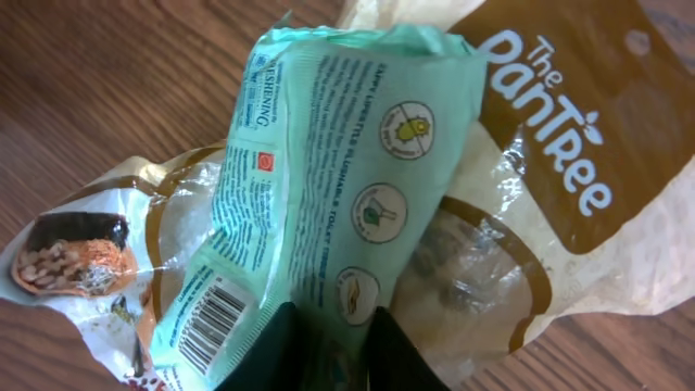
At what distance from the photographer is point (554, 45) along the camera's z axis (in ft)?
0.298

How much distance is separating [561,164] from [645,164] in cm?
2.7

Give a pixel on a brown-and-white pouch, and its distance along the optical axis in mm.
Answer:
[565,163], 89 mm

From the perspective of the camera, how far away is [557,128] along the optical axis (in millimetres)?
88

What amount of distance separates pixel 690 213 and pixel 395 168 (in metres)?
0.090

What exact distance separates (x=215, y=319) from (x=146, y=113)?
99 millimetres

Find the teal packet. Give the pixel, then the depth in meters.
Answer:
(325, 163), 0.087 meters

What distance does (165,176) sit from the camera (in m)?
0.125

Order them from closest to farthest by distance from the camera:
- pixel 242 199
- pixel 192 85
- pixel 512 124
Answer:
pixel 512 124 < pixel 242 199 < pixel 192 85

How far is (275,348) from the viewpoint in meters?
0.069

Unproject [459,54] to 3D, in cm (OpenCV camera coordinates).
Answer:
(2.8, -3.4, 8.5)

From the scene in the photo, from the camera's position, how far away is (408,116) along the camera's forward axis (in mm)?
81

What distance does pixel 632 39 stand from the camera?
0.097 meters

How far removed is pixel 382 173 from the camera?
0.270 feet

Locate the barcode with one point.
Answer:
[212, 319]

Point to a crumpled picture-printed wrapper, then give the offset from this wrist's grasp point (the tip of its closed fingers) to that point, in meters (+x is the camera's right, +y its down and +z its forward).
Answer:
[65, 261], offset (-0.095, -0.012, 0.024)

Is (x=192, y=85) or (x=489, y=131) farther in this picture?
(x=192, y=85)

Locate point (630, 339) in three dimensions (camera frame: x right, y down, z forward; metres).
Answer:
(0.104, 0.053, 0.127)

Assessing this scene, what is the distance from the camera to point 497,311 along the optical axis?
9.6 centimetres

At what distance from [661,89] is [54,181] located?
9.37 inches

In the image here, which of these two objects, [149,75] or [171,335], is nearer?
[171,335]
